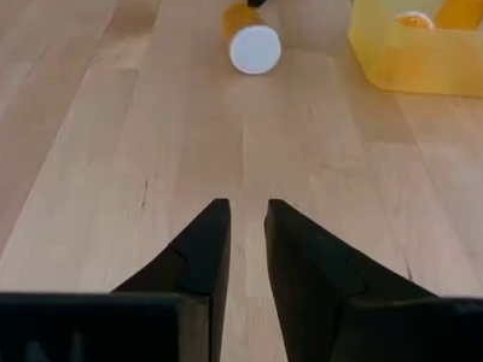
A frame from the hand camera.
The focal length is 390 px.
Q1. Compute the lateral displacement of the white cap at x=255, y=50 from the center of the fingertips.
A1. Right 2.6cm.

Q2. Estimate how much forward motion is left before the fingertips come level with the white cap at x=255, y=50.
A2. 26.4cm.

